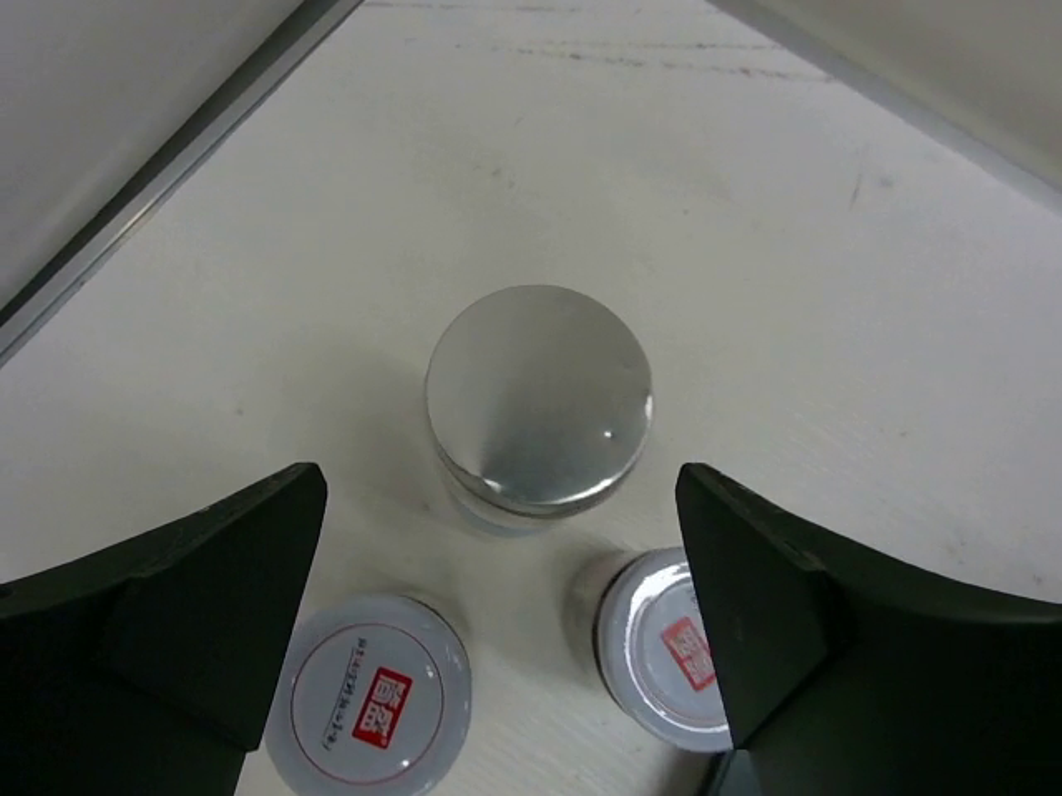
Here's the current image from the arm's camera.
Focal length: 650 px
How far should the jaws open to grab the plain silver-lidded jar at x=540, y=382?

5.7 centimetres, roughly.

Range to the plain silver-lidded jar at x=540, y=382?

It's 16.0 centimetres away.

